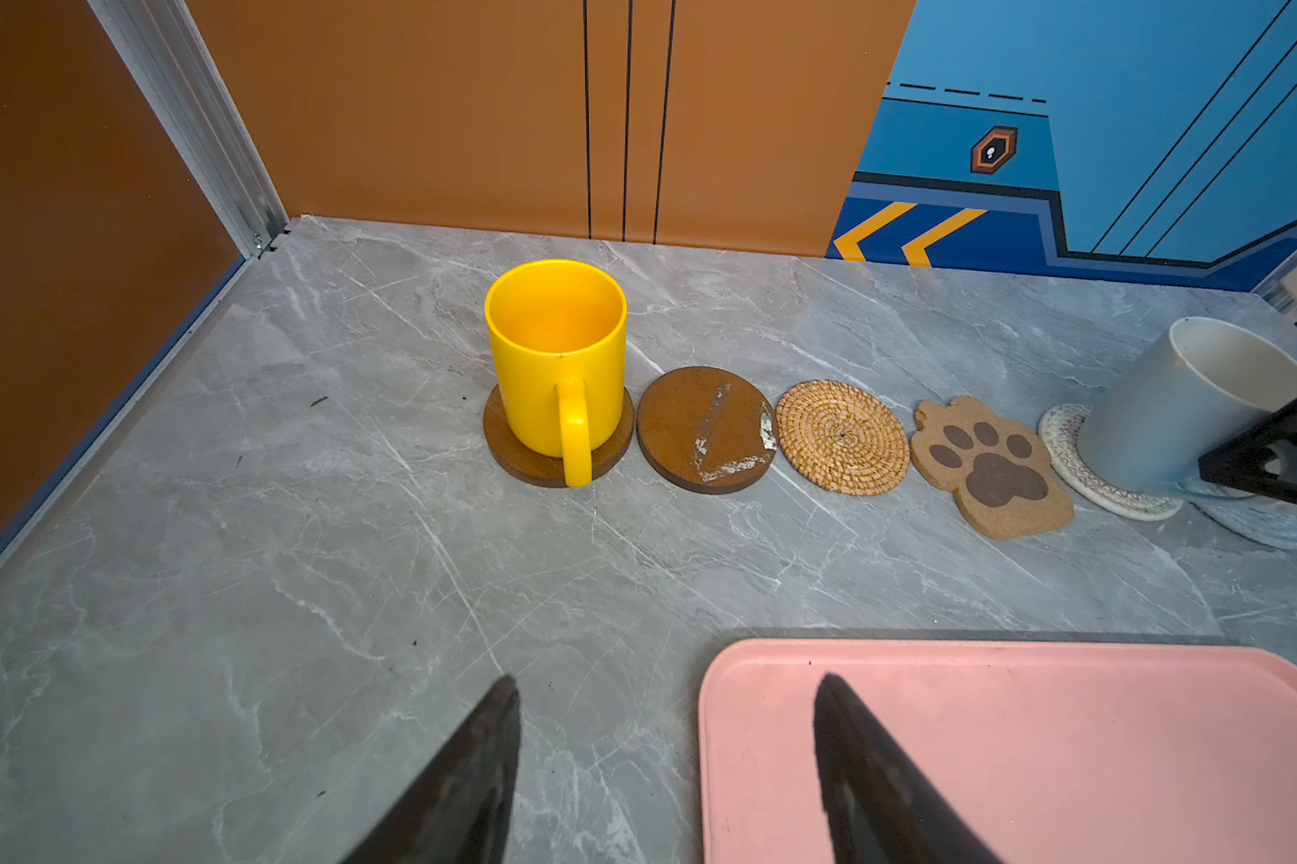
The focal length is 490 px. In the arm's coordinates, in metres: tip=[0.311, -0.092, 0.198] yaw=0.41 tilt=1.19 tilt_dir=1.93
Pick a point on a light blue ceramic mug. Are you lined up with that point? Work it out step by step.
Light blue ceramic mug: at (1165, 406)
Spot straight below the gripper: (616, 813)
Offset right in the image ≈ 0.347 m
Offset up in the image ≈ 0.195 m
Image right, in the arm's axes = (cos(yaw), sin(yaw)) = (cos(0.41), sin(0.41)) = (0.917, 0.399)
Image up, in the arm's axes = (-sin(yaw), cos(yaw)) = (-0.399, 0.917)
Move = offset right × image right + offset up × image up = 0.347 × (0.917, 0.399) + 0.195 × (-0.399, 0.917) = (0.240, 0.317) m
Goal = tip + move = (0.311, -0.092) + (0.240, 0.317) = (0.551, 0.225) m
Length of the move = √(0.240² + 0.317²) = 0.398 m
Lined up (within 0.02 m)? 0.398 ≥ 0.02, so no
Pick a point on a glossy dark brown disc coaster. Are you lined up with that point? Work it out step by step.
Glossy dark brown disc coaster: at (517, 459)
Spot straight below the gripper: (616, 813)
Offset right in the image ≈ -0.079 m
Offset up in the image ≈ 0.182 m
Image right, in the arm's axes = (cos(yaw), sin(yaw)) = (cos(0.41), sin(0.41)) = (0.917, 0.399)
Image up, in the arm's axes = (-sin(yaw), cos(yaw)) = (-0.399, 0.917)
Move = offset right × image right + offset up × image up = -0.079 × (0.917, 0.399) + 0.182 × (-0.399, 0.917) = (-0.145, 0.135) m
Goal = tip + move = (0.311, -0.092) + (-0.145, 0.135) = (0.166, 0.043) m
Length of the move = √((-0.145)² + 0.135²) = 0.198 m
Lined up (within 0.02 m)? 0.198 ≥ 0.02, so no
